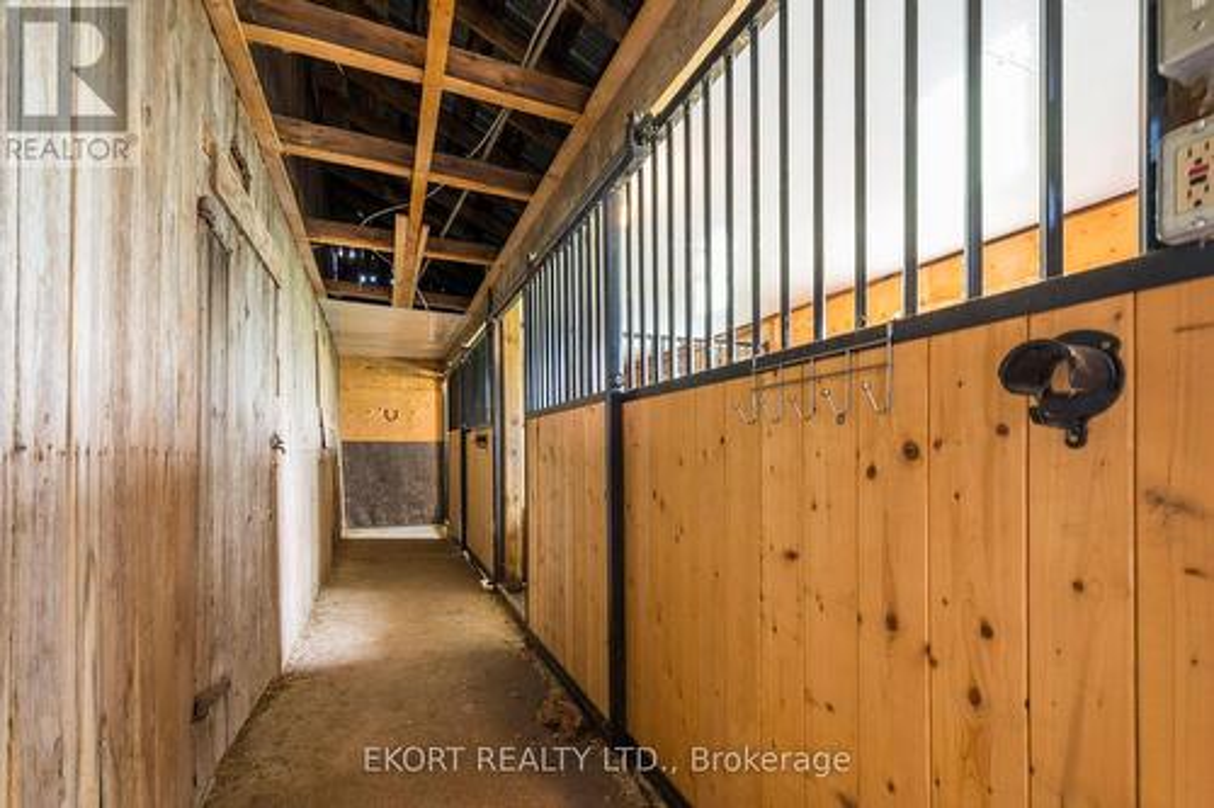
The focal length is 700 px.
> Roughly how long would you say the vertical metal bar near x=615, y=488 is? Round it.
2.1 metres.
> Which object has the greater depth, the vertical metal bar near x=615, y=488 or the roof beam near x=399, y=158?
The roof beam.
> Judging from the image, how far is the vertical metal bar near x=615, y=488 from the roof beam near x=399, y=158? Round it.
2.1 metres.
